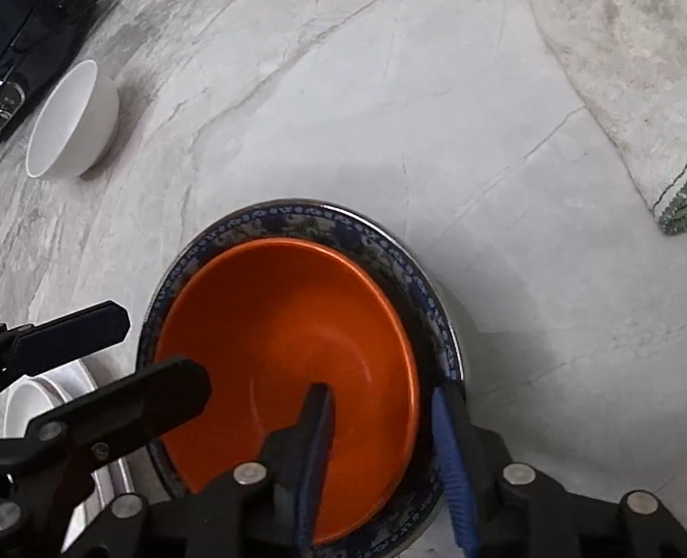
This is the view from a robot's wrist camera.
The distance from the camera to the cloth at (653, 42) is 0.14 meters.
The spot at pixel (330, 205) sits 0.15 meters from the camera.
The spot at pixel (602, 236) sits 0.15 meters from the camera.
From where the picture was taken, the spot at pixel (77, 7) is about 0.37 meters away.
